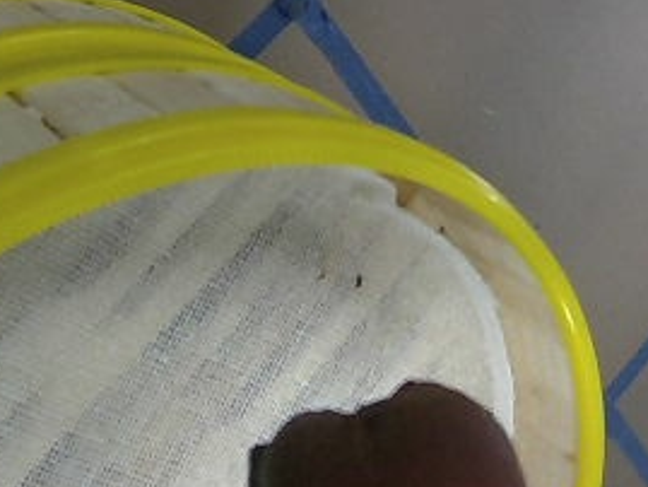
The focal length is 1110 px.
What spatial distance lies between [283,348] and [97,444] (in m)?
0.05

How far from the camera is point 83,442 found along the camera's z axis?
0.25 m

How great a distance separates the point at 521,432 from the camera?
29.4 centimetres

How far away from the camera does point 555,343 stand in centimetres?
27.0

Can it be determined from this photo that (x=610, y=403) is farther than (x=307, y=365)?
Yes

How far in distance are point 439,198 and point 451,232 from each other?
1.5 centimetres

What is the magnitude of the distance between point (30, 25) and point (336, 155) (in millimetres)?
83

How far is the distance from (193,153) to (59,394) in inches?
2.92

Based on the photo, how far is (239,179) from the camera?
0.783ft

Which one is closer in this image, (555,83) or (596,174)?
(555,83)

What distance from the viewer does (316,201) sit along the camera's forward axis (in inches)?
9.82

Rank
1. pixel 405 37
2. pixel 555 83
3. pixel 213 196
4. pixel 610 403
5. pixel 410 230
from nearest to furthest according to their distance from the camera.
pixel 213 196 → pixel 410 230 → pixel 405 37 → pixel 555 83 → pixel 610 403

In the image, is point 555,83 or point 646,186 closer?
point 555,83

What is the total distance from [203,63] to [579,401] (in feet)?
0.40

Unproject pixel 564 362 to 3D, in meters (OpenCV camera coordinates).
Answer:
(0.057, 0.028, 0.272)

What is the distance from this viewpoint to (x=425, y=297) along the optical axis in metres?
0.27

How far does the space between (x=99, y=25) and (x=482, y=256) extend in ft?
0.34

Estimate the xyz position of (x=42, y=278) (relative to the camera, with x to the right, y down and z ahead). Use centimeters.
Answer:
(-5.8, 0.7, 22.8)

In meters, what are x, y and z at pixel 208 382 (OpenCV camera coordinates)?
(-0.027, 0.031, 0.259)

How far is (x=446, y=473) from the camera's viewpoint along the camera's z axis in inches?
5.73

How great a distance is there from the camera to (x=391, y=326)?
27.1 cm

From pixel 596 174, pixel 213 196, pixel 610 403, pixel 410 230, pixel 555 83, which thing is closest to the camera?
pixel 213 196

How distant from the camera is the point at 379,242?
10.23 inches
